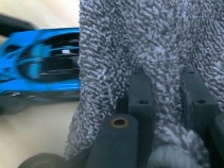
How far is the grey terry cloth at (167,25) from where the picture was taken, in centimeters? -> Depth: 9.9 cm.
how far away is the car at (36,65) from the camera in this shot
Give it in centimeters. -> I'd say 19.7 cm.
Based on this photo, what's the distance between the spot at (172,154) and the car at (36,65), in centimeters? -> Just about 15.4 cm.
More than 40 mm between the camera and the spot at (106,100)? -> Yes
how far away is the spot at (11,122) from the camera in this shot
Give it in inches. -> The spot at (11,122) sits about 8.2 in away.
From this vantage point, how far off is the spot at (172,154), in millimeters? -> Around 70 mm.
